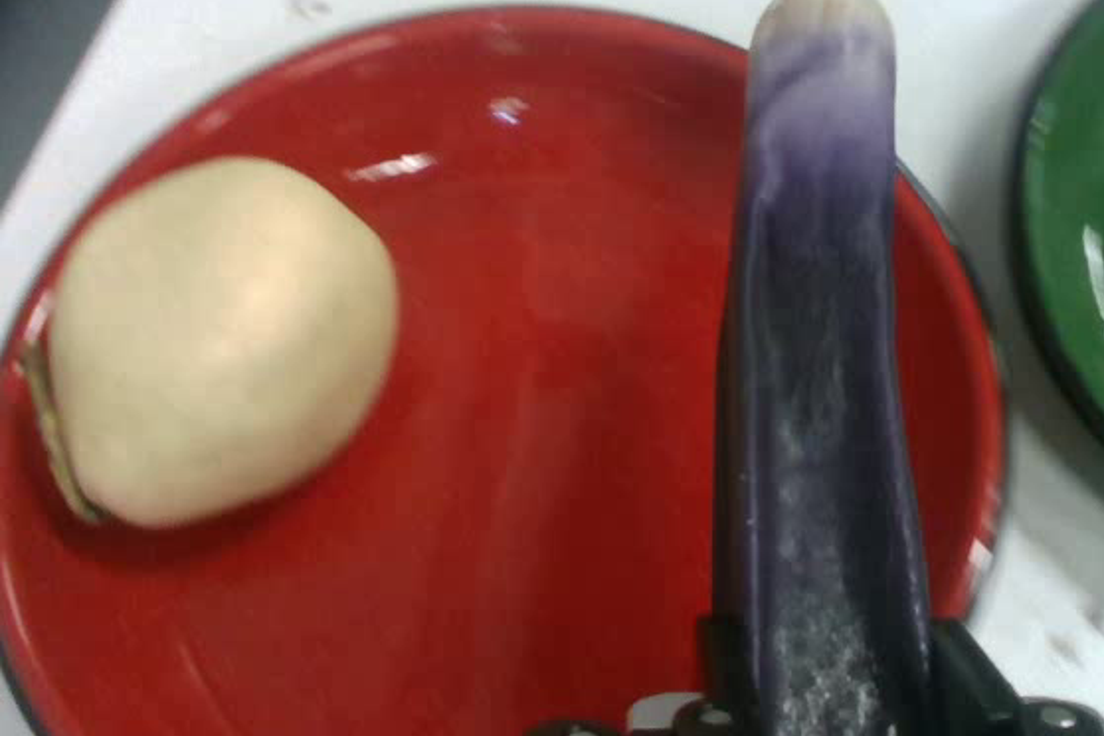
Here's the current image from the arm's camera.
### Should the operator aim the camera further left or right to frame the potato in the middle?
Left

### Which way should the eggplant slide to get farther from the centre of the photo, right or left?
Right

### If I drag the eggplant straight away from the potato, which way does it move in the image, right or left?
Right

